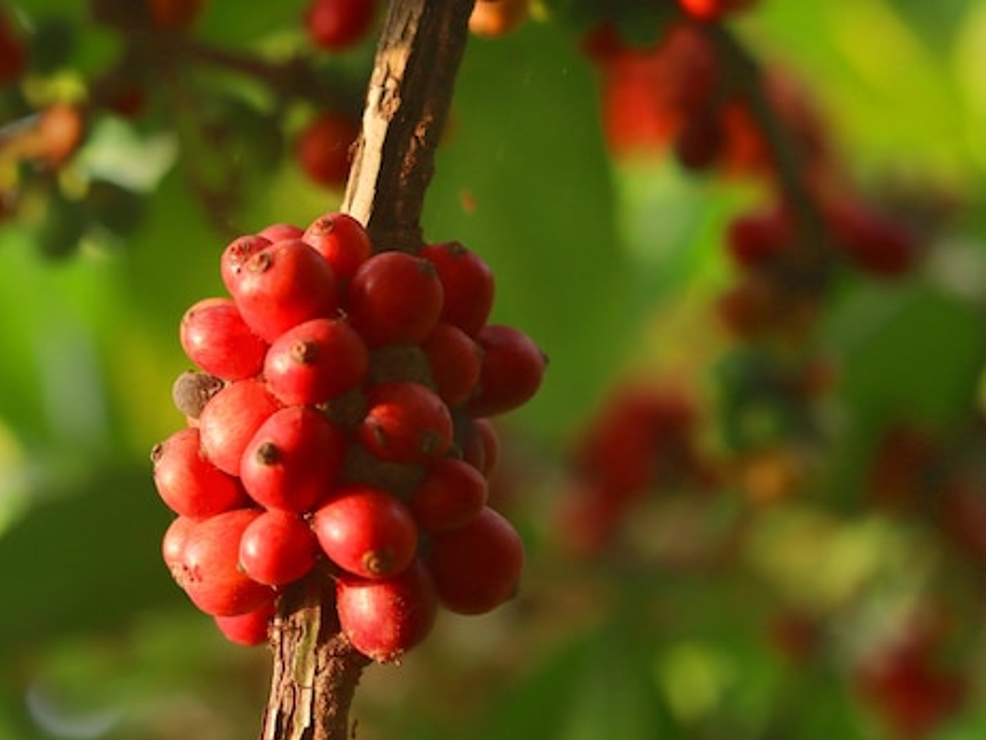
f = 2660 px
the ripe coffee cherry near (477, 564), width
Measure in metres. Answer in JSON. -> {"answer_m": 0.013}
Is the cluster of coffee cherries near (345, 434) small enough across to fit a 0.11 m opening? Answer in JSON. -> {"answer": true}
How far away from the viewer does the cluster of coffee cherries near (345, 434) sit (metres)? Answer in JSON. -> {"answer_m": 0.333}
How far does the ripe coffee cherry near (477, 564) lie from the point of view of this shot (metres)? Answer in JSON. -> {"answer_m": 0.335}
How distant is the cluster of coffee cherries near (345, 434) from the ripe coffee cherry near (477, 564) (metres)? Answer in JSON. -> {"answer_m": 0.023}
